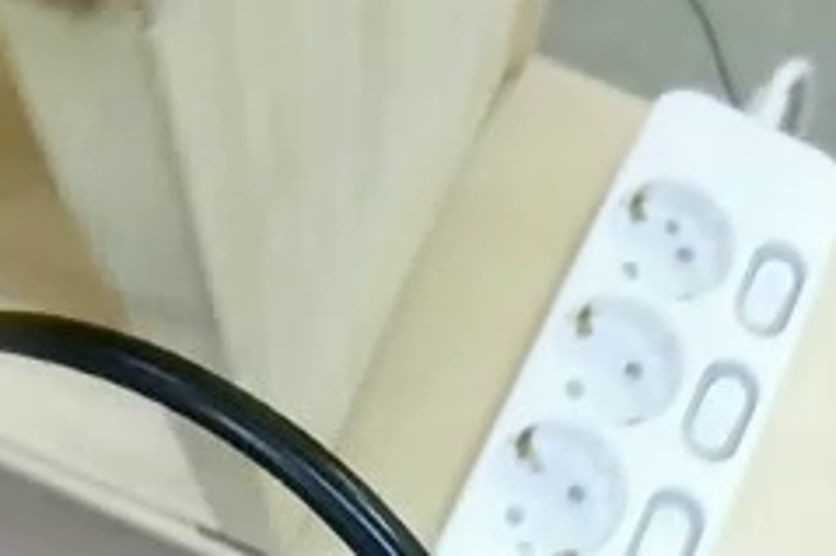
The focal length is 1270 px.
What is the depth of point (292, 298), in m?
0.210
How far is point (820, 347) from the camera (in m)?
0.403
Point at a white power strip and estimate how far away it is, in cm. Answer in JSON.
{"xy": [613, 463], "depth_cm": 34.4}
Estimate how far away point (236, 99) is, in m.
0.135
